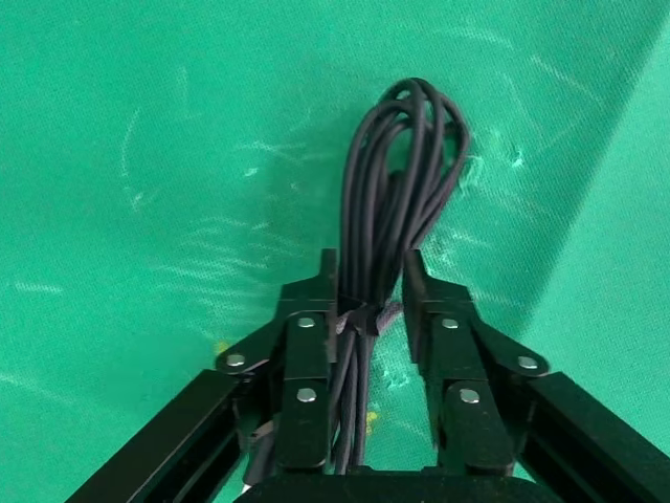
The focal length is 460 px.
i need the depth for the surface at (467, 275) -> 18.6 cm.
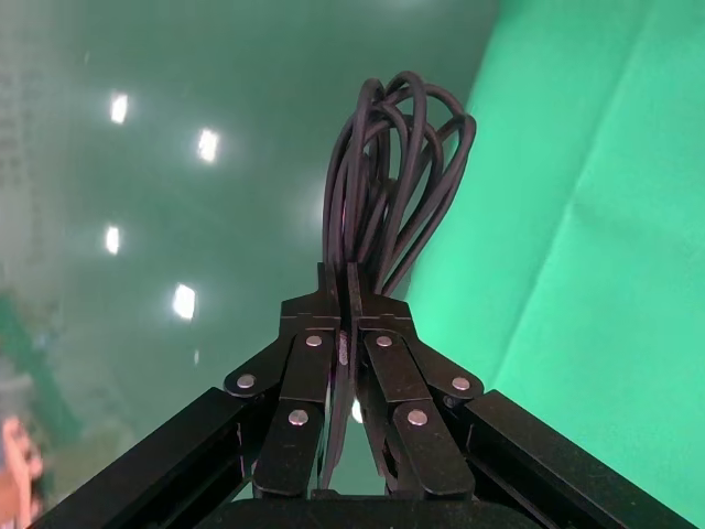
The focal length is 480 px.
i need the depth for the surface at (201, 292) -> 74.8 cm.
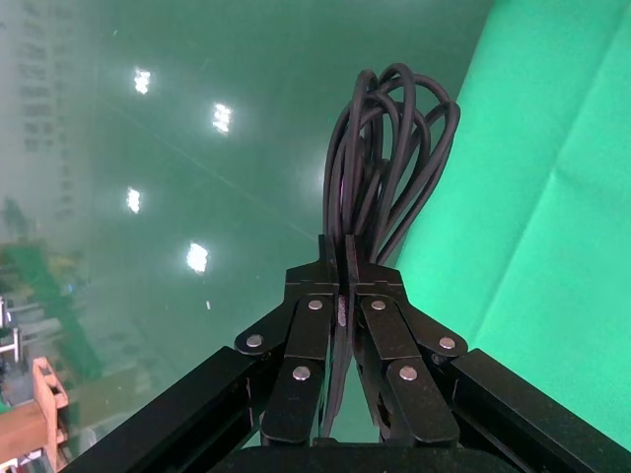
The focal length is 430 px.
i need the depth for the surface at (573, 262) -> 40.1 cm.
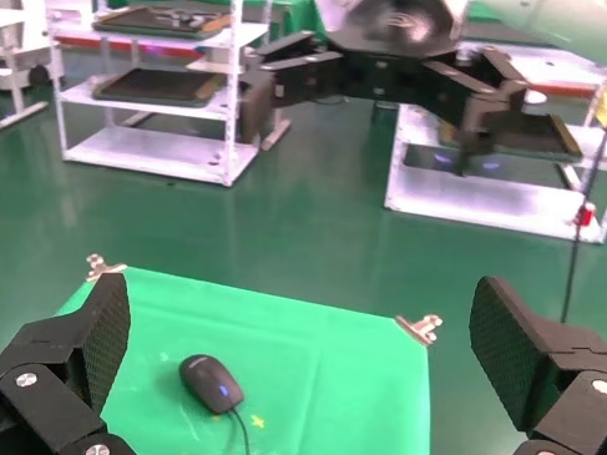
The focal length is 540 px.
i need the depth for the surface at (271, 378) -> 71.5 cm.
